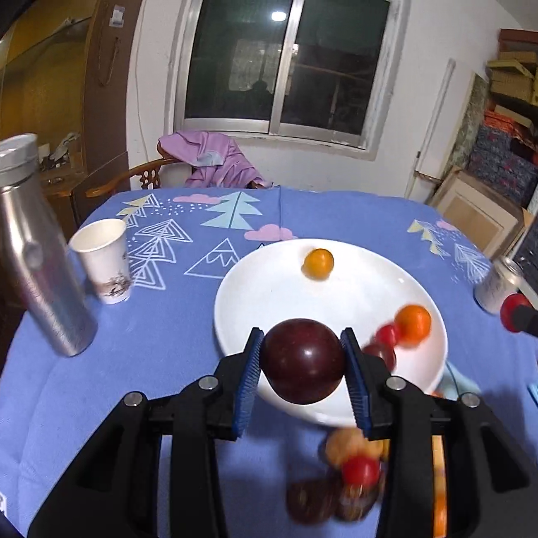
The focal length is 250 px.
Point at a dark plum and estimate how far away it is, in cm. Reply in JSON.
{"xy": [303, 360], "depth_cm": 9.4}
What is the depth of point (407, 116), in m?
1.18
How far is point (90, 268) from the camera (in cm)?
20.7
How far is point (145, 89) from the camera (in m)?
0.84
